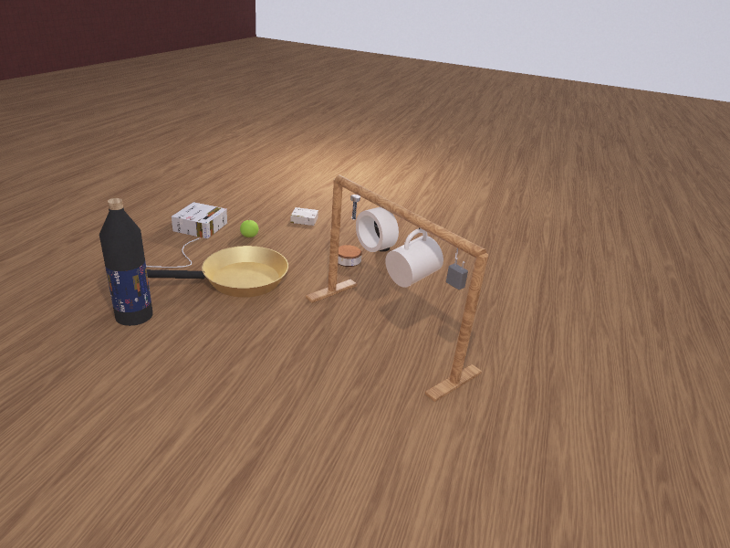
Need depth of the plug at (456, 276) from the camera. (in meters) Round it.
1.1 meters
Need depth of pixel (104, 232) from the camera. (in meters) Round it.
1.2 meters
Need depth of pixel (164, 276) from the camera. (in meters) Round it.
1.4 meters
Need depth of pixel (323, 292) from the camera. (in meters) Round it.
1.5 meters
Need depth of the mug at (414, 259) from the camera. (in meters) Round it.
1.1 meters
